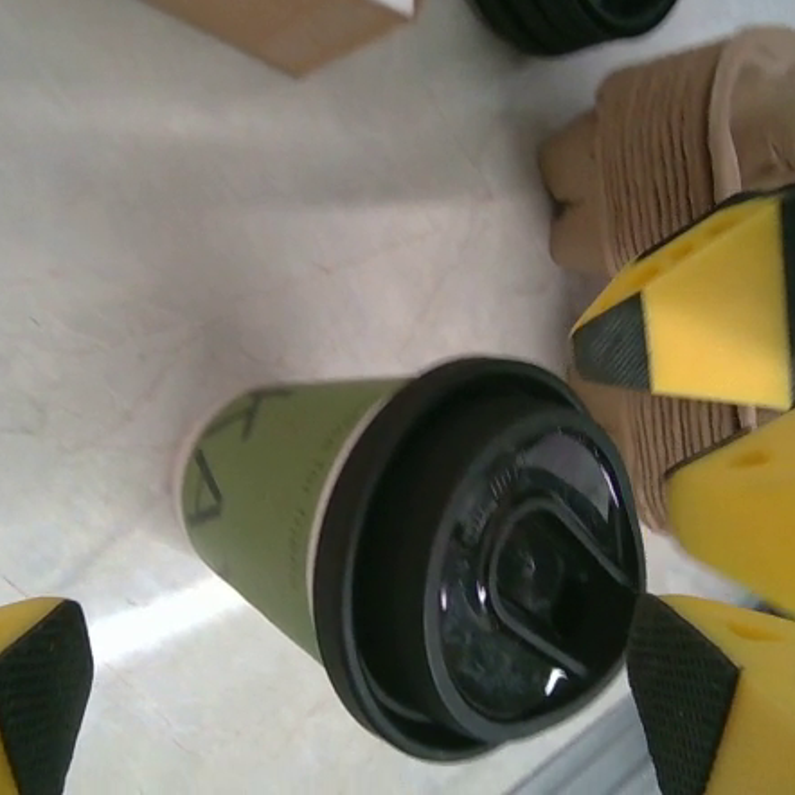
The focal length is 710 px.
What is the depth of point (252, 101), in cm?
23.7
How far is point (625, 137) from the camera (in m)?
0.271
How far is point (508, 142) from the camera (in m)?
0.317
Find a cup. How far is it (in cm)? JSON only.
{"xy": [432, 526], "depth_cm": 12.9}
